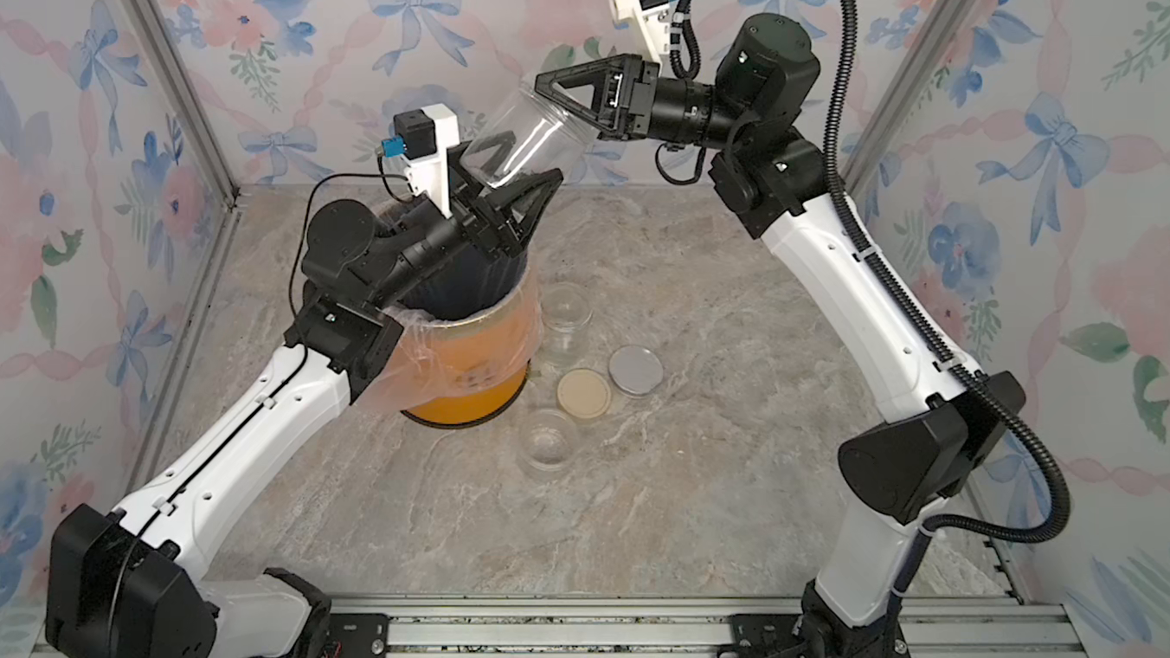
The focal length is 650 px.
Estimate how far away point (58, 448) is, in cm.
79.2
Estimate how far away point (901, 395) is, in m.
0.479
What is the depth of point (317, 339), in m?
0.547
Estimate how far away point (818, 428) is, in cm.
93.8
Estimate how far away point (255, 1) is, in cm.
97.4
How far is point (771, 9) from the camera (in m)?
0.995
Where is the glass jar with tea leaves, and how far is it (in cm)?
(565, 307), 93.7 cm
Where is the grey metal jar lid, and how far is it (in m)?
(632, 370), 0.992 m
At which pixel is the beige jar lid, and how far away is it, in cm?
(581, 393), 95.8 cm
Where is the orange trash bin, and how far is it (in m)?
(478, 371), 0.822 m
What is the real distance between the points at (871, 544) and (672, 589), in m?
0.302
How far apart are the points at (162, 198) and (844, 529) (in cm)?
105.1
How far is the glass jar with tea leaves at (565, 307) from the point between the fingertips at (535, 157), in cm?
37.2
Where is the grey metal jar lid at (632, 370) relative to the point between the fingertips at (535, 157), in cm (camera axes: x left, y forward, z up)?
-16.9, 38.2, -26.8
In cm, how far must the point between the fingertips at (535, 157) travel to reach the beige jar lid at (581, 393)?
46.5
